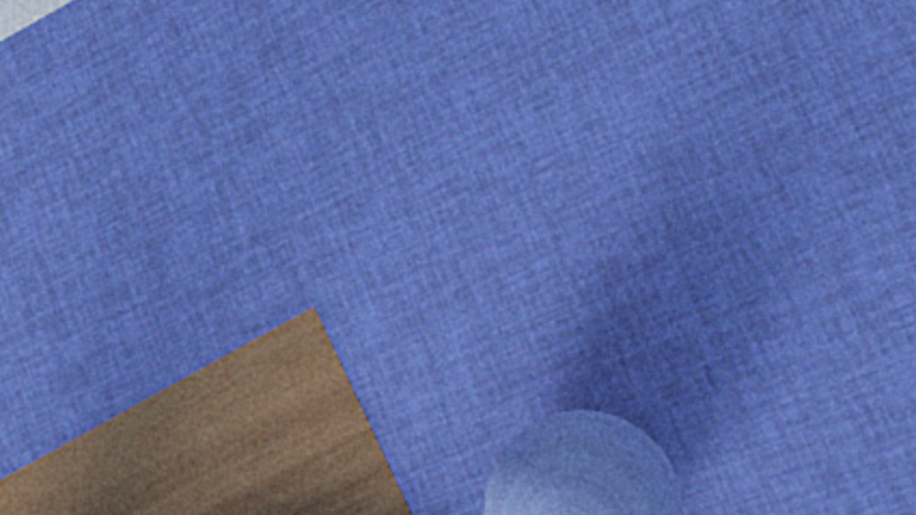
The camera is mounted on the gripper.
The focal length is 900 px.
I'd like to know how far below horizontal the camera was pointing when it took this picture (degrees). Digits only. 75
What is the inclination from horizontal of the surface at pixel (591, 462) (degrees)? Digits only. 40
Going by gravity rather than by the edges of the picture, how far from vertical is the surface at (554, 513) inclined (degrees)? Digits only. 79
